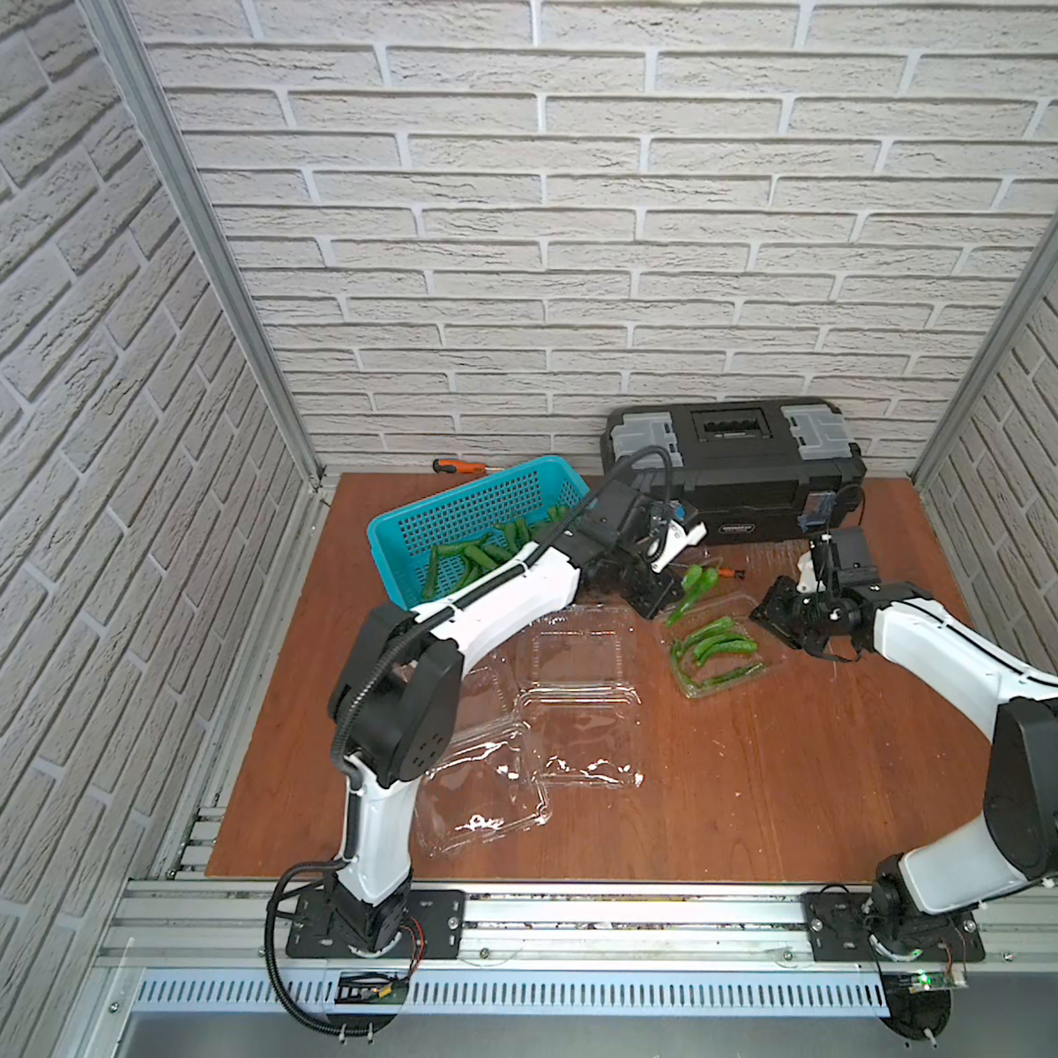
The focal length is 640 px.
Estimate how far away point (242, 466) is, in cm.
102.5
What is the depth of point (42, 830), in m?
0.654
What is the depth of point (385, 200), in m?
0.882
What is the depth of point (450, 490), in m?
1.062
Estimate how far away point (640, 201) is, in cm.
88.1
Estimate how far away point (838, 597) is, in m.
0.699
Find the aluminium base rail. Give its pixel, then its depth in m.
(522, 952), 0.743 m
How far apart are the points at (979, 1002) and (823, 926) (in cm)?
17.9
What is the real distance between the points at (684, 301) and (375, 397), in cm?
56.6
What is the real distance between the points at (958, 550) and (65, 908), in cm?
137.8
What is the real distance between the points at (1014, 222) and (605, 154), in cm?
58.7
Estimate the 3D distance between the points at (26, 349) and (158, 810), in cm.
57.9
